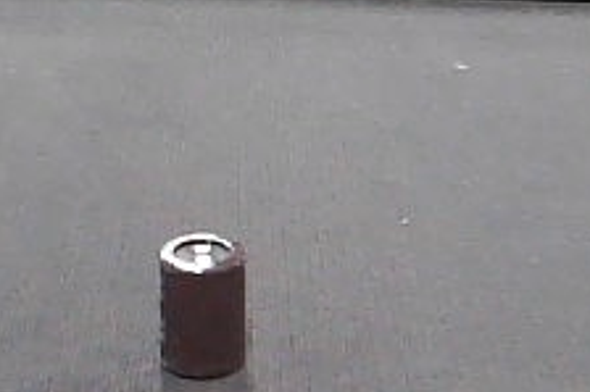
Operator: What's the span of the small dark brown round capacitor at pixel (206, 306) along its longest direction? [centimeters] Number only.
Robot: 5
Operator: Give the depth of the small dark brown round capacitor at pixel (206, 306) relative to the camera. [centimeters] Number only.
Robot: 42
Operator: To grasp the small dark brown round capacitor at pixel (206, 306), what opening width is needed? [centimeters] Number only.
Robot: 3
